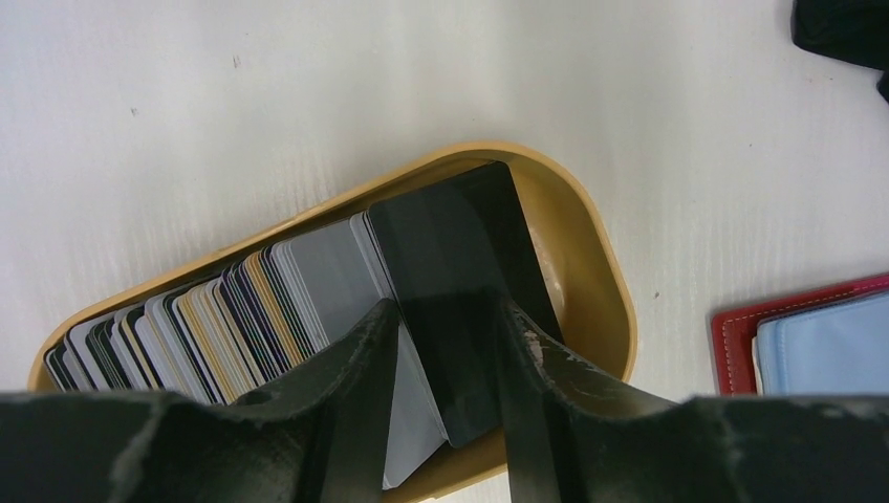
To center on the wooden tray located at x=579, y=264, the arm must translate right.
The side-to-side move that centers the gripper on the black cloth located at x=841, y=26 is 14 cm right.
Relative to the end effector, the red card holder located at x=736, y=322 falls on the right.
The camera is separated from the black cloth located at x=841, y=26 by 16 cm.
The approach-axis offset between the TCP and the red card holder located at x=736, y=322 is 1 cm.
Seen from the camera, the wooden tray located at x=579, y=264 lies at a depth of 16 cm.
